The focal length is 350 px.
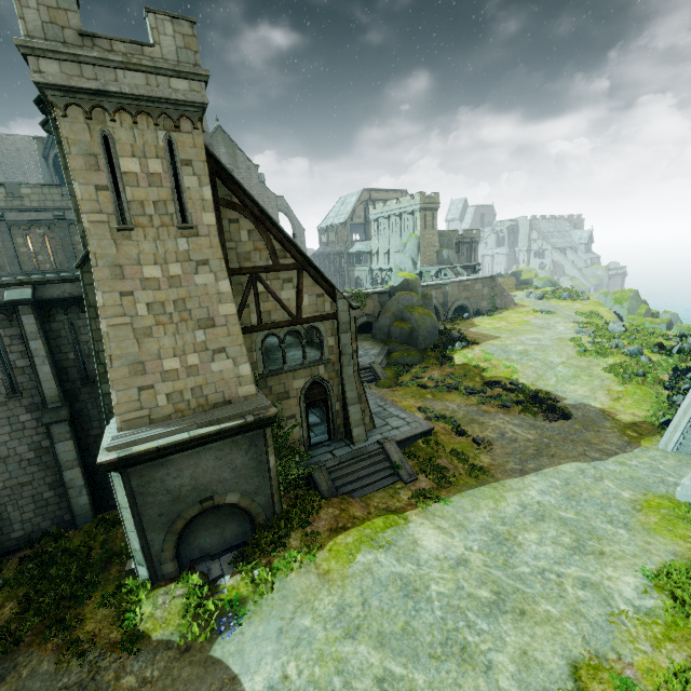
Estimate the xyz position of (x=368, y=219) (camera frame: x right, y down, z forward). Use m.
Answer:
(4.53, -24.55, 67.44)

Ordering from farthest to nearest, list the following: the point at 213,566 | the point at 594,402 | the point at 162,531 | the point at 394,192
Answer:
the point at 394,192
the point at 594,402
the point at 213,566
the point at 162,531

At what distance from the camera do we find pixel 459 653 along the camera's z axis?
884 cm

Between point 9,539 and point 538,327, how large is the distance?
138 ft

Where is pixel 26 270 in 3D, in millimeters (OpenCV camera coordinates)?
(-22105, -5199, 23938)

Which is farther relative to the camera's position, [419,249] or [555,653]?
[419,249]

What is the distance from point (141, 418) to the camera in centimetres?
1080

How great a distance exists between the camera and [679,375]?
23984 mm

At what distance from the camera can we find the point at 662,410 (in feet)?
67.6

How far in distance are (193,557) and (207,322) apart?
8.50 m

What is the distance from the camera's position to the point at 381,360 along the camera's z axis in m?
30.5

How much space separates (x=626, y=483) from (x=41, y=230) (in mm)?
37092

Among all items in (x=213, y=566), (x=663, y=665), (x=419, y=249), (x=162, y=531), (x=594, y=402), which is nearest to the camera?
(x=663, y=665)

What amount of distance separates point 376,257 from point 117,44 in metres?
55.8

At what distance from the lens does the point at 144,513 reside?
36.0 feet

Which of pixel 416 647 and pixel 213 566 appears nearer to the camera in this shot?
pixel 416 647

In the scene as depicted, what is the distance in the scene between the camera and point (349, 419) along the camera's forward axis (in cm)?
1702

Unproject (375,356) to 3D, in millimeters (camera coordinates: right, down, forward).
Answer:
(2698, 1030, 31391)

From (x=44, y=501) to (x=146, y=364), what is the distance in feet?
28.2

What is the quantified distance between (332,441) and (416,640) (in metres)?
9.36

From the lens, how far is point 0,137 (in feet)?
201

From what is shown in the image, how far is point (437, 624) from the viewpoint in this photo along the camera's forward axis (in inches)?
376
